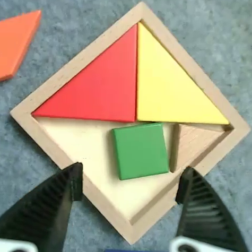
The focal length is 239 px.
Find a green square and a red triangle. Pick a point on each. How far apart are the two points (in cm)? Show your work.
Green square: at (140, 151), depth ≈ 16.4 cm
Red triangle: at (100, 85), depth ≈ 16.1 cm
Offset in the image plane ≈ 5.2 cm
Depth offset = 16.4 - 16.1 = 0.3 cm
Distance = sqrt(offset in the image plane^2 + depth offset^2) = sqrt(5.2^2 + 0.3^2) = 5.2 cm
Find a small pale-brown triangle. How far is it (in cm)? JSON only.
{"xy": [193, 144], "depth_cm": 17.1}
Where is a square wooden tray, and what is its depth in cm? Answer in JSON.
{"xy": [77, 65], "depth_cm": 15.9}
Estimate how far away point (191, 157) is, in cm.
17.2
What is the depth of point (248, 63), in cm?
18.5
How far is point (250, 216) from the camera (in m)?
0.182
